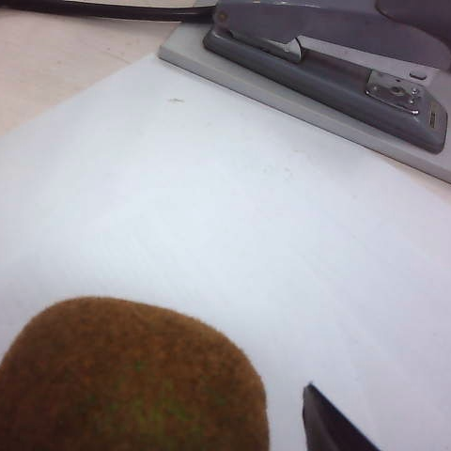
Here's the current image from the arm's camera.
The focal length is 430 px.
With image rows numbered from the top starting at zero, is the row number of the brown kiwi near column 101, row 373 smaller than that of the stapler near column 367, row 58? Answer: no
If you're looking at the stapler near column 367, row 58 in the image and want to look at the brown kiwi near column 101, row 373 next, which way do you shift your gaze, left or right? Answer: left
In the camera image, which way does the gripper travel when it goes straight from the stapler near column 367, row 58 over to the brown kiwi near column 101, row 373: right or left? Answer: left
Suppose the lens is sharp at the distance of the brown kiwi near column 101, row 373. Is the stapler near column 367, row 58 blurry from being behind the focus or in front of the focus? Answer: behind the focus
